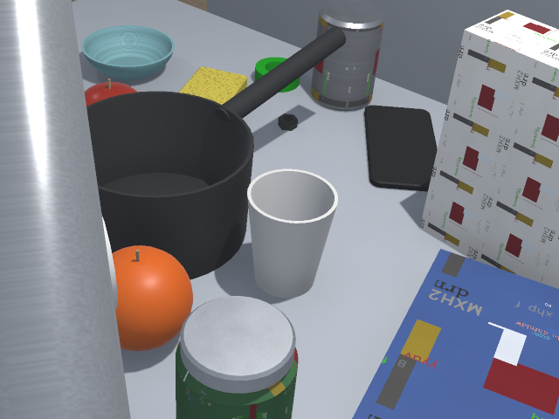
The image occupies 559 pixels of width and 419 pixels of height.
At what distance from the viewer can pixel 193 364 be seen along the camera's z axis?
1.552 ft

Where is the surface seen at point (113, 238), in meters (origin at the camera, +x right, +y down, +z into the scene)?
(-0.138, 0.024, 0.676)

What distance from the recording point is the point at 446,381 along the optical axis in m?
0.606

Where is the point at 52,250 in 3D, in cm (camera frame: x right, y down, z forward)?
(-6.2, 1.1, 22.2)

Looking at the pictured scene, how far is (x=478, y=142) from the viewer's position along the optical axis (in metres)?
0.701

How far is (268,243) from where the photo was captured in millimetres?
660

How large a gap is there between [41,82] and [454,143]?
0.526 meters

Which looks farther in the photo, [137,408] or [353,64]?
[353,64]

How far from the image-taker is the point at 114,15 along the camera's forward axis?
1.124 metres

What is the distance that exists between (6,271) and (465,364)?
0.469 meters

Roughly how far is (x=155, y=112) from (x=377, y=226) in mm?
241

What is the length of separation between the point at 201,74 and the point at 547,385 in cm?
52.1

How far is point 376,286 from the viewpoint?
72.0 cm

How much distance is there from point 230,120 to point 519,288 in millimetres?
297

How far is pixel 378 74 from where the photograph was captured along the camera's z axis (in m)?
1.273

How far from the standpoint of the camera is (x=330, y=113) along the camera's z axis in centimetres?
95.4

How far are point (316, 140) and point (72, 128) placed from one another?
66.6 centimetres

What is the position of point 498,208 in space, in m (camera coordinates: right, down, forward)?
(0.190, -0.001, 0.713)

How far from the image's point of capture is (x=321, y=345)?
66.0cm
